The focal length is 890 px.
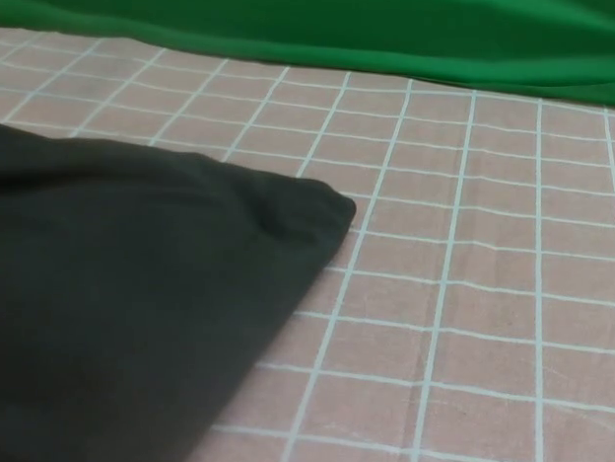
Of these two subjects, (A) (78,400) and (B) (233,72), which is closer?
(A) (78,400)

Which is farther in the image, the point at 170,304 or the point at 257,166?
the point at 257,166

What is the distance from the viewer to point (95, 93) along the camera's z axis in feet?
1.896

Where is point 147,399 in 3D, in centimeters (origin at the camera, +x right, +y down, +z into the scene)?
(-5.2, 5.5, 30.7)

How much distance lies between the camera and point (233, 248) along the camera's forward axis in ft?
1.315

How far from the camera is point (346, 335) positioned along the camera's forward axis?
370 millimetres

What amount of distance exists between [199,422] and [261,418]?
0.029 m

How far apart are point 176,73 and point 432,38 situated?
0.177 meters

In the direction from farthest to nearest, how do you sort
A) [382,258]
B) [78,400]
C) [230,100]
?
1. [230,100]
2. [382,258]
3. [78,400]

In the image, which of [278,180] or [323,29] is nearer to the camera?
[278,180]

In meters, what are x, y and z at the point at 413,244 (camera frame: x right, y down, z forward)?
(0.051, 0.006, 0.430)

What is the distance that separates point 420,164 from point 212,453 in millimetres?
237

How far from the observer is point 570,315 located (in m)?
0.377

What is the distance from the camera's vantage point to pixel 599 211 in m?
0.456

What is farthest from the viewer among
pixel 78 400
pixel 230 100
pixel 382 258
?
pixel 230 100

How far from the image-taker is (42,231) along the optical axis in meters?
0.388

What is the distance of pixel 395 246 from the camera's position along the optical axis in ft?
1.407

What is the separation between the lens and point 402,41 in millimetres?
641

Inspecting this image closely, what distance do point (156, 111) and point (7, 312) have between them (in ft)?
0.809

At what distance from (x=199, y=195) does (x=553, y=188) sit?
191 millimetres

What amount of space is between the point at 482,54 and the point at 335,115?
0.138 m

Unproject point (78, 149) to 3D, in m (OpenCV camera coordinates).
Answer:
(-0.104, -0.037, 0.437)

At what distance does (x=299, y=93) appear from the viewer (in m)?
0.589
